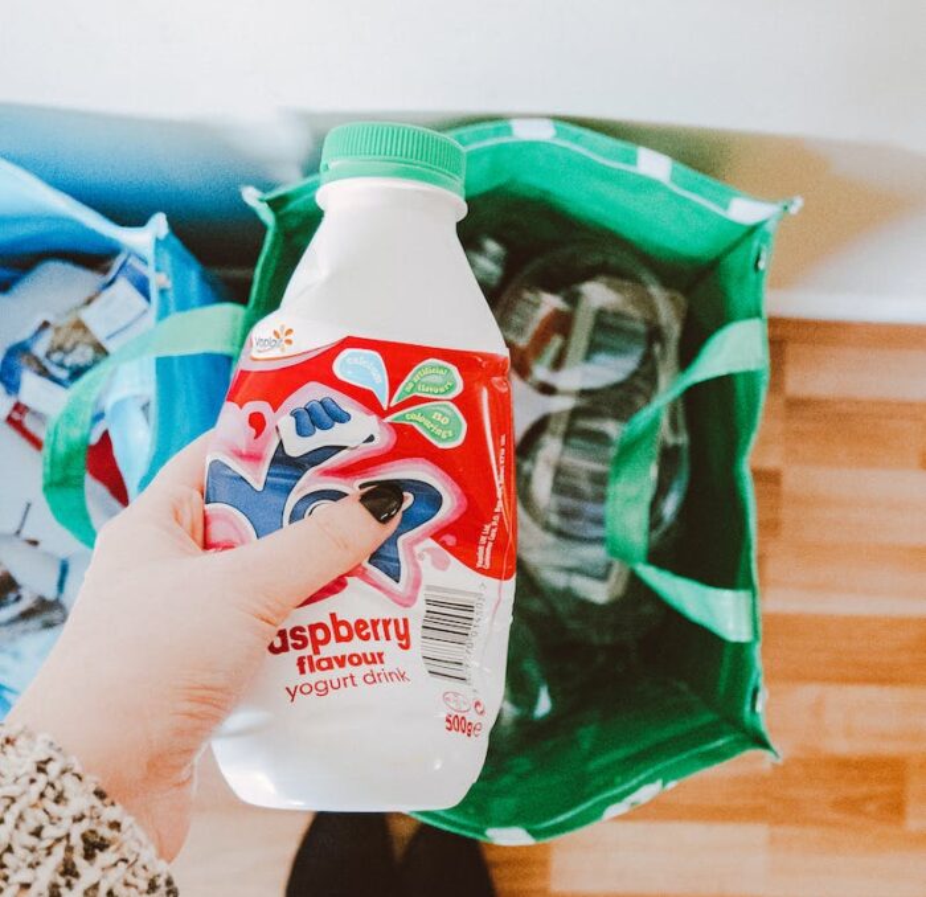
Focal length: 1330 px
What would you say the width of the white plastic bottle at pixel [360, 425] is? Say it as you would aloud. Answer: Eighty-two millimetres
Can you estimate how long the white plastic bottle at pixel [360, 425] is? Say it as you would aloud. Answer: One hundred eighty-two millimetres
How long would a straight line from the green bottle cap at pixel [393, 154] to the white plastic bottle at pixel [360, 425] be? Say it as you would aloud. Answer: Seventy-two millimetres
